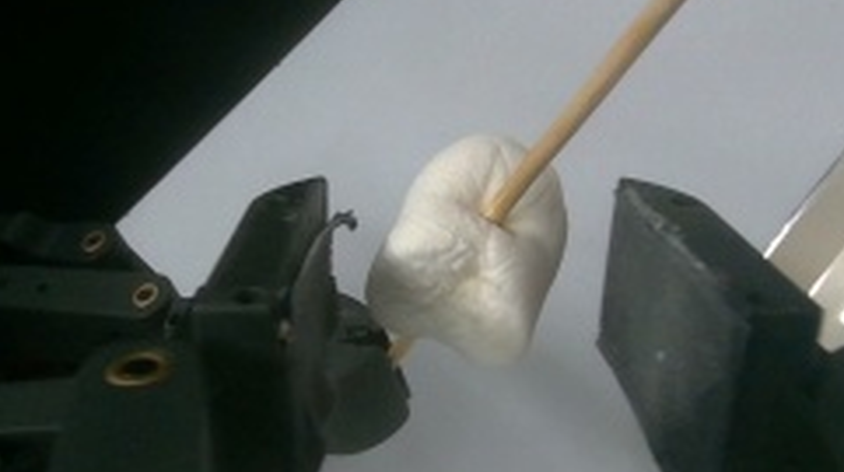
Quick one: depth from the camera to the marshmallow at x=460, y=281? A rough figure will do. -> approximately 11 centimeters
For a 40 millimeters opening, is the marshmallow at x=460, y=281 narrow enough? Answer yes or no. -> yes
